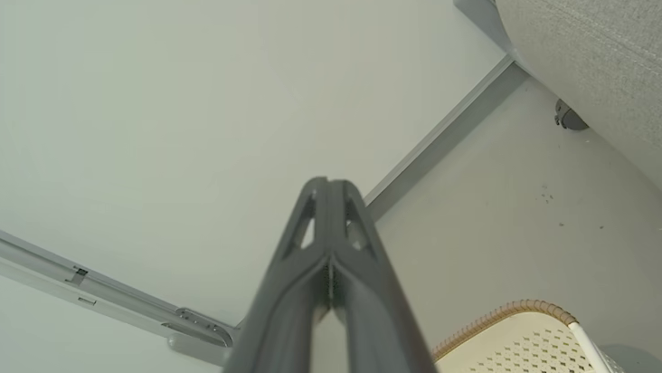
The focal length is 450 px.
Pixel (137, 299) to pixel (152, 324), how far?
[A] 2.9 cm [B] 5.3 cm [C] 9.6 cm
[C] 9.6 cm
need distance pixel (440, 327) to pixel (181, 218)
[A] 82.7 cm [B] 39.7 cm [C] 57.3 cm
[C] 57.3 cm
Which one is closer up, pixel (626, 55) or pixel (137, 299)?
[A] pixel (626, 55) [B] pixel (137, 299)
[A] pixel (626, 55)
Estimate the true distance between pixel (522, 349) and pixel (626, 55).
[A] 60.1 cm [B] 33.6 cm
[B] 33.6 cm
Which of pixel (152, 324) and pixel (522, 349) is at the greater distance from the camera?
[A] pixel (522, 349) [B] pixel (152, 324)
[B] pixel (152, 324)
